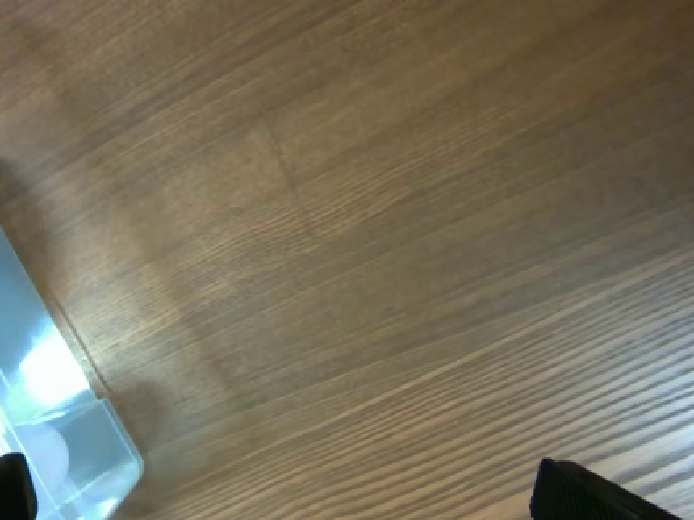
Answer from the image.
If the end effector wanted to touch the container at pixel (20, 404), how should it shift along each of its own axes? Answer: 179mm to the left; 135mm down; 201mm forward.
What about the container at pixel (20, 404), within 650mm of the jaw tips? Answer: Yes.
